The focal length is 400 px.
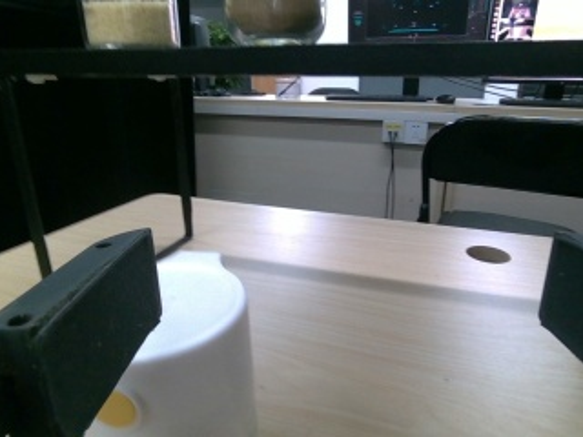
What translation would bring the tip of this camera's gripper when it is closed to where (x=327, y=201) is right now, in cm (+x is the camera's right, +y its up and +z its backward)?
(14.0, 8.1, -158.8)

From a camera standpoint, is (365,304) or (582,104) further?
(582,104)

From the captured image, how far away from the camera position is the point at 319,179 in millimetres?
1681

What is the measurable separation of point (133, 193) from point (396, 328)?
1.454m

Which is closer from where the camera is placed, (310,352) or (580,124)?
(310,352)

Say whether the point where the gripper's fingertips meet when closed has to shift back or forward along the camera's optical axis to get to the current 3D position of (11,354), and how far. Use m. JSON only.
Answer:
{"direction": "back", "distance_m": 0.054}

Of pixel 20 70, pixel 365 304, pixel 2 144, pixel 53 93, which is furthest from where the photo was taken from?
pixel 53 93

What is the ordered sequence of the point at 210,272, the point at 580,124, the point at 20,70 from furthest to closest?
the point at 580,124 > the point at 20,70 > the point at 210,272

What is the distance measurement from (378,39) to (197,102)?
852 mm

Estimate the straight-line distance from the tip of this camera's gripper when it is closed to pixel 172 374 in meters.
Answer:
0.061

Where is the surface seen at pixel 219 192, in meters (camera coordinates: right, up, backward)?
(-0.334, 0.124, -1.876)

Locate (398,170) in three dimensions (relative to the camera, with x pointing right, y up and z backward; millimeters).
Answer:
(425, 192, -1550)

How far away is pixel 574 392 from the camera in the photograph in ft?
0.845

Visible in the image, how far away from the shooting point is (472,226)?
111.1 centimetres

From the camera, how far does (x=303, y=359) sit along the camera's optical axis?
11.75 inches

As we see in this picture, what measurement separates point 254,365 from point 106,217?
0.418 metres

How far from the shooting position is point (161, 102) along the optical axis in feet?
4.798

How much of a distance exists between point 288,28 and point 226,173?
164.8cm

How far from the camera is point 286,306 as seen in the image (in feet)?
1.203

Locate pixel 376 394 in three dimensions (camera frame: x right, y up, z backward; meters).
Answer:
(0.057, -0.119, -0.264)

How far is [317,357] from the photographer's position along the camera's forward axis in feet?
0.982

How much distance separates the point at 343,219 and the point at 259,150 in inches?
47.35

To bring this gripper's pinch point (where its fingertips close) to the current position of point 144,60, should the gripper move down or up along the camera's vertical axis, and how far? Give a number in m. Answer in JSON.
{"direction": "up", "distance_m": 0.099}

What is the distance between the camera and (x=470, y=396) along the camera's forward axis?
0.259 metres

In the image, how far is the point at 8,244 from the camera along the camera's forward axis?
4.393 feet

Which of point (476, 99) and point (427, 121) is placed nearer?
point (427, 121)

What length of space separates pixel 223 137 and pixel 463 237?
1427 mm
